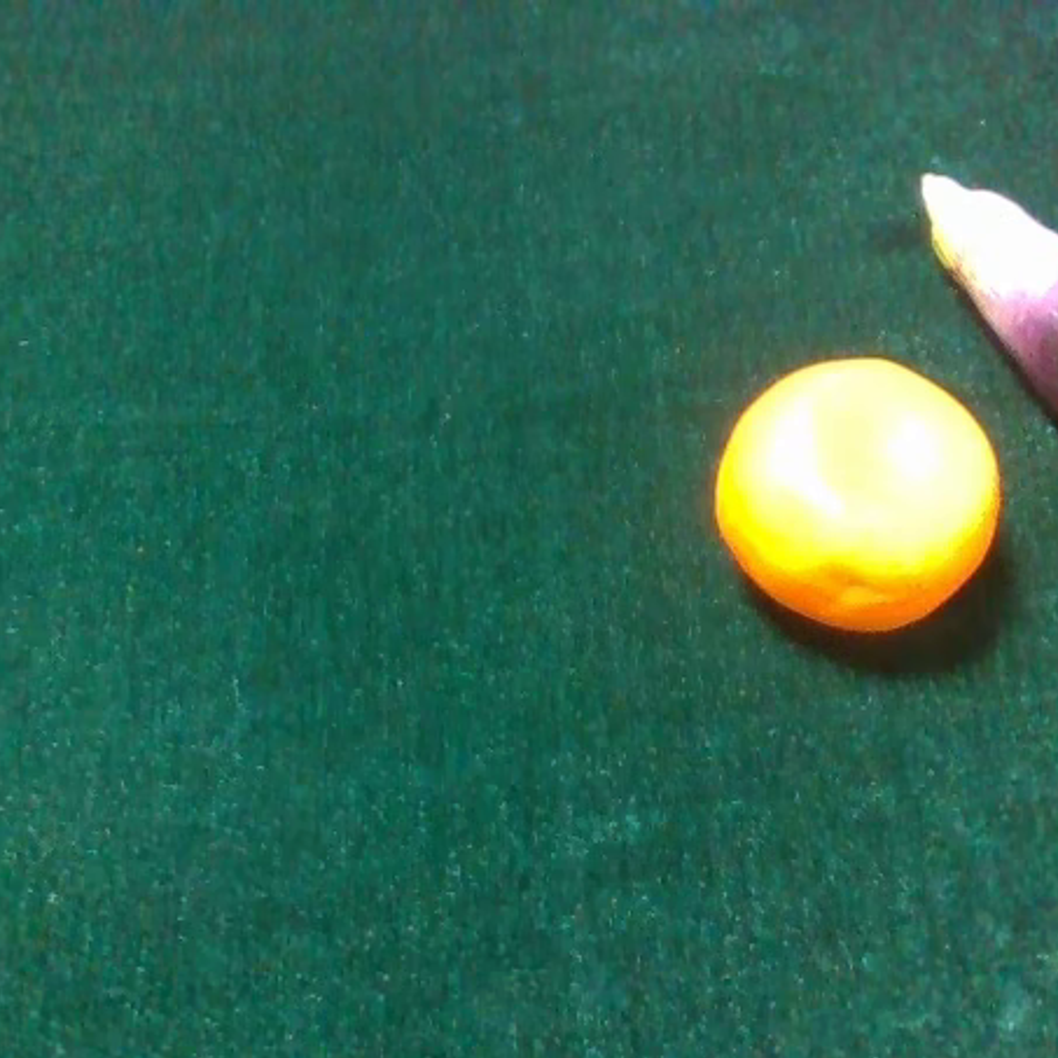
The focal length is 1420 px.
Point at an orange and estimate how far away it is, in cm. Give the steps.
Location: (858, 489)
Endpoints: (760, 395), (955, 590)
Span in the image = √((955 - 760)² + (590 - 395)²) = 276 px
Actual span ≈ 6.0 cm
Distance = focal length × actual span / span in the image = 1420 × 6.0 / 276 = 30.9 cm
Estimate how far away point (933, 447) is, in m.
0.308
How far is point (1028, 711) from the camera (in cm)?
32.2
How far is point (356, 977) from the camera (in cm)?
29.6
